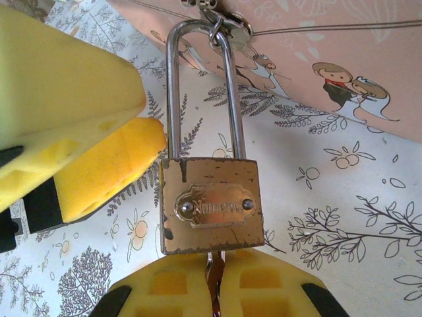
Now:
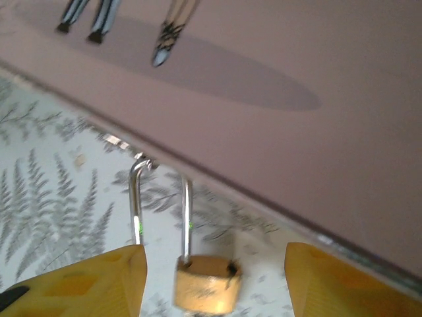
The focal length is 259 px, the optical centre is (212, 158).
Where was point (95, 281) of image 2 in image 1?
on the gripper
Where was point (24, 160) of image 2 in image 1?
hidden
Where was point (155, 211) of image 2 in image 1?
[250, 115]
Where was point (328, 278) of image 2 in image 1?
on the gripper
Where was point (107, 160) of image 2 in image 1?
[201, 82]
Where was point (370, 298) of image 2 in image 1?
on the gripper
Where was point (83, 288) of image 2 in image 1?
on the gripper
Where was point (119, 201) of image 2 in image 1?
[210, 114]
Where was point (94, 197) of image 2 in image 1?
[183, 117]
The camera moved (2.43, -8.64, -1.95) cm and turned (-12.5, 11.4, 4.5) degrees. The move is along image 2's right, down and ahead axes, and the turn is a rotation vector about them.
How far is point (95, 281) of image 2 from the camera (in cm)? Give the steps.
In image 1: it moves with the camera, so can't triangulate
Depth by eye ~ 6.9 cm
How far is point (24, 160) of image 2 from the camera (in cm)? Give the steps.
In image 1: hidden, so can't triangulate
Depth by eye ~ 20.9 cm
